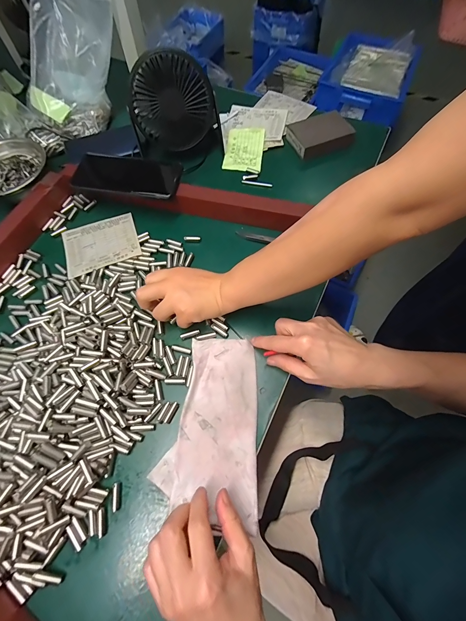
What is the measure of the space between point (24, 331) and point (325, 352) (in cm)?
38.1

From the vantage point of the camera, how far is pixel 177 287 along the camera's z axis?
0.33 m

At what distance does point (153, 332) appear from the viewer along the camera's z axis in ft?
1.18

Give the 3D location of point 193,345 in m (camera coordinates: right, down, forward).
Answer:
(-0.050, 0.044, 0.350)

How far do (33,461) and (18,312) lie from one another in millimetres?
204

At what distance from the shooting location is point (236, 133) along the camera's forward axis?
508 millimetres

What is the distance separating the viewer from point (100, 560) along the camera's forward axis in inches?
10.53

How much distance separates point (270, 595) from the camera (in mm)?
406

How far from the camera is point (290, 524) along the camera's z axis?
41.8 centimetres

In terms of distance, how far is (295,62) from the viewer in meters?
1.32

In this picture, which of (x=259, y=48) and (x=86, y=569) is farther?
(x=259, y=48)

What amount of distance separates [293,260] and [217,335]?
15.1 cm

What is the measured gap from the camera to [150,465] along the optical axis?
304mm

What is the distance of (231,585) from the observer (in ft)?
0.69

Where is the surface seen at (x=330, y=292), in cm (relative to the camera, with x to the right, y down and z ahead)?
(39.6, -7.5, 112.7)

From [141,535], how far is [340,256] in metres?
0.33

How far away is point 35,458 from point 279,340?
0.28 m

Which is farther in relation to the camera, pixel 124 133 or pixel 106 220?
pixel 124 133

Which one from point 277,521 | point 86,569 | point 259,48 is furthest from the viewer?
point 259,48

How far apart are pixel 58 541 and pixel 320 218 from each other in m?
0.39

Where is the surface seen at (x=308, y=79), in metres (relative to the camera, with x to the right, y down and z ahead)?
(0.336, -1.037, 1.242)

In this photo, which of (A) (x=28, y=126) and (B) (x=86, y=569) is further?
(A) (x=28, y=126)

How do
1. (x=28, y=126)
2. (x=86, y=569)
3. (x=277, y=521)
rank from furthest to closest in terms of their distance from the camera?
1. (x=28, y=126)
2. (x=277, y=521)
3. (x=86, y=569)
